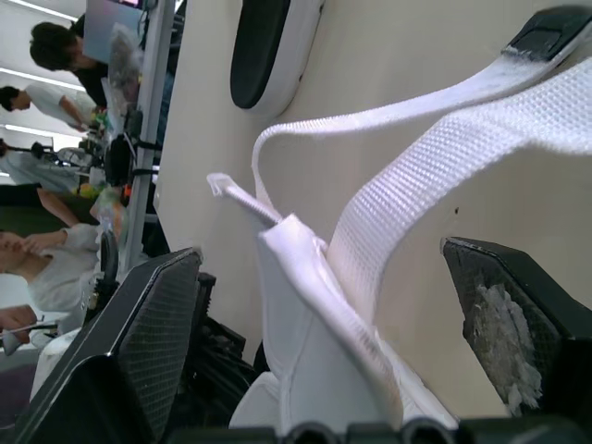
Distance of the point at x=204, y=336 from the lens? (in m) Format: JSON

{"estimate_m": 0.25}

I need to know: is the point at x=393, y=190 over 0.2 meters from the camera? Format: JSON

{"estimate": false}

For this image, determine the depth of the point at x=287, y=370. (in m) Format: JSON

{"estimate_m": 0.12}

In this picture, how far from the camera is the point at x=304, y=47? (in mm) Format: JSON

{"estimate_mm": 229}

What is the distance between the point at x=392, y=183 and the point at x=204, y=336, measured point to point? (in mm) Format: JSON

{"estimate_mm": 200}

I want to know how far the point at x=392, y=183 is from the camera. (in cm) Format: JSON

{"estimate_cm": 9}

